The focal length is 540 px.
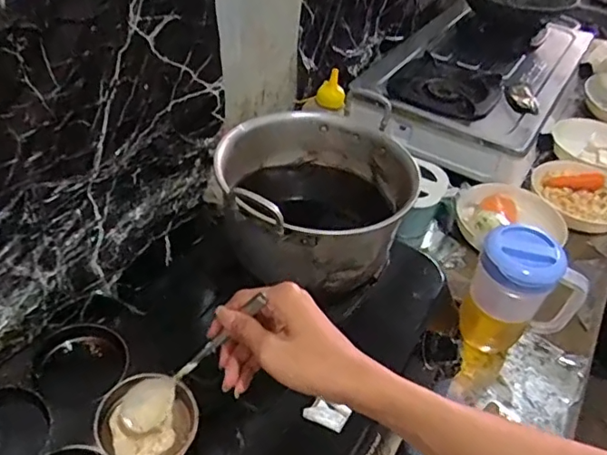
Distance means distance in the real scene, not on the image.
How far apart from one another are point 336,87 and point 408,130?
257 mm

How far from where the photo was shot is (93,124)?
564 mm

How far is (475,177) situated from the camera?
3.307ft

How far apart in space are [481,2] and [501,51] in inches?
5.28

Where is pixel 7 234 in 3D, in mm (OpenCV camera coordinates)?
(-290, 7, 527)

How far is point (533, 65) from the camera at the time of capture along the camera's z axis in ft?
3.886

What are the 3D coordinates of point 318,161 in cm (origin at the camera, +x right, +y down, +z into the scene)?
(2.0, -9.0, 73.5)

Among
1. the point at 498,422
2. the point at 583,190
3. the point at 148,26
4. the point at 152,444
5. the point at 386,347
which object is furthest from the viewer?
the point at 583,190

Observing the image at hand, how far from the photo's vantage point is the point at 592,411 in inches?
62.52

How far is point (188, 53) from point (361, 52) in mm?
563

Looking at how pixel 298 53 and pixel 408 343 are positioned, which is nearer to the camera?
pixel 408 343

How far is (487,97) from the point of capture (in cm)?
108.8

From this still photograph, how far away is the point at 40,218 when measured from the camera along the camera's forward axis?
0.555 metres

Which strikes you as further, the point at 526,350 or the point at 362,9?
the point at 362,9

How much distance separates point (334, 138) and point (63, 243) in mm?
356

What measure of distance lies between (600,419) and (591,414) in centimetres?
2.5

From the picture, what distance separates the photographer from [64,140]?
1.765 ft

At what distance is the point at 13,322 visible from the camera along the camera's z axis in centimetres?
56.6

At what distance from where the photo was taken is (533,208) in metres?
0.954

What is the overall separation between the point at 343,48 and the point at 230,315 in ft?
2.457

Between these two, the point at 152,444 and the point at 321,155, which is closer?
the point at 152,444

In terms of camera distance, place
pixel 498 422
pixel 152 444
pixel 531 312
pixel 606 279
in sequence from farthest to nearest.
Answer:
pixel 606 279
pixel 531 312
pixel 152 444
pixel 498 422

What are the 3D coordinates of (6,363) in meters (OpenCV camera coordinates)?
(-0.317, 0.145, 0.574)
